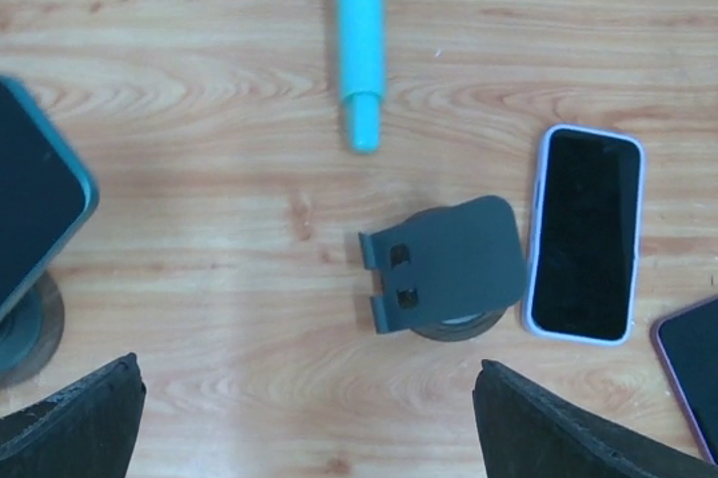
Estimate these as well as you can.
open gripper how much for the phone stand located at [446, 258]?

0.091 m

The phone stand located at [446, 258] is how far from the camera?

0.357 m

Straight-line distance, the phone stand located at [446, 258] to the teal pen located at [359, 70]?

0.140 m

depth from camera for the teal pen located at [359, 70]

0.383 m

